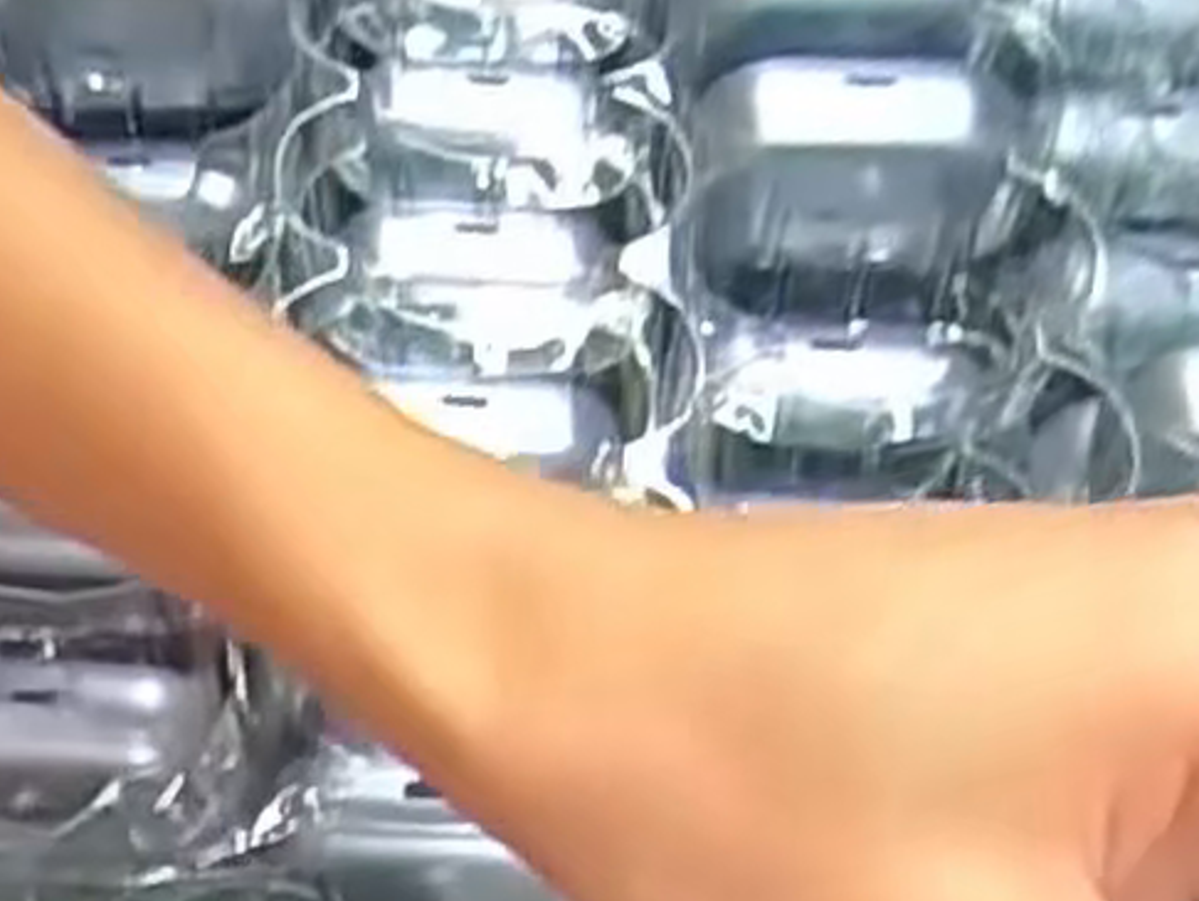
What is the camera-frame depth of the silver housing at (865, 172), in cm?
34.4
